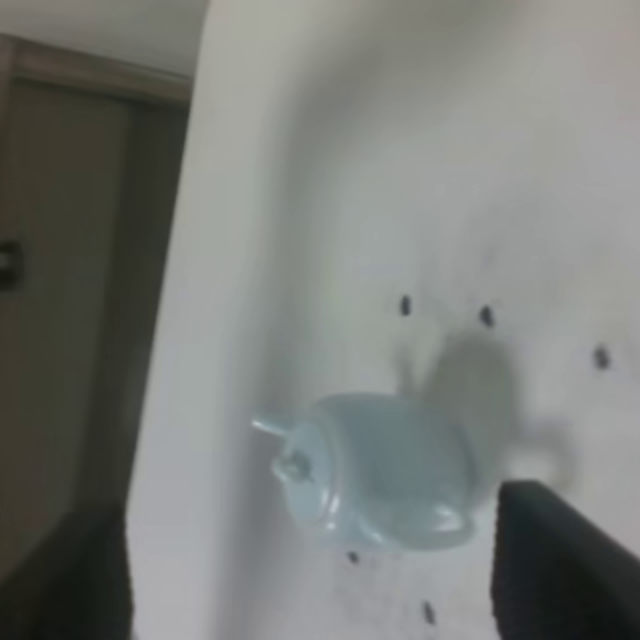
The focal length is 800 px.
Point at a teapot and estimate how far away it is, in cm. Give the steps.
Position in the image: (382, 474)
Opposite edges: (274, 472), (475, 472)
Size in the image = 475 - 274 = 201 px
True size ≈ 9.3 cm
Distance from the camera = focal length × true size / size in the image = 800 × 9.3 / 201 = 37.0 cm
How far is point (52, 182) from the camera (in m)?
1.39
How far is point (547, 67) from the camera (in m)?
0.36
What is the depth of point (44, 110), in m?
1.36
